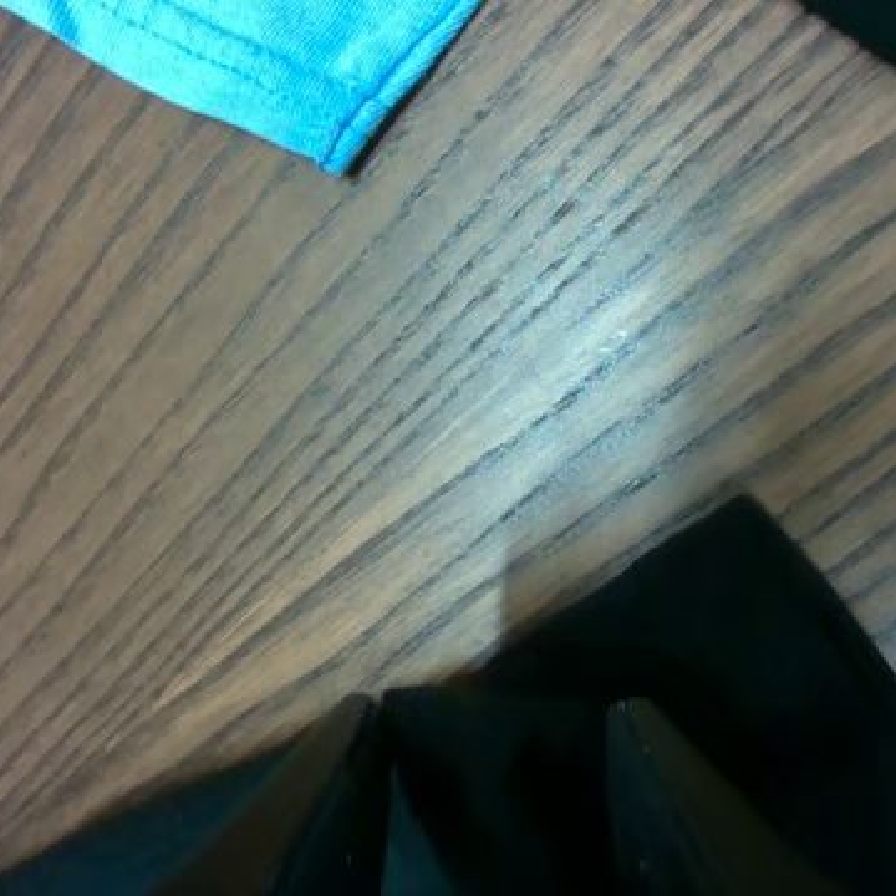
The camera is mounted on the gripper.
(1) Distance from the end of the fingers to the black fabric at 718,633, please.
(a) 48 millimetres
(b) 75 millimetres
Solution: (a) 48 millimetres
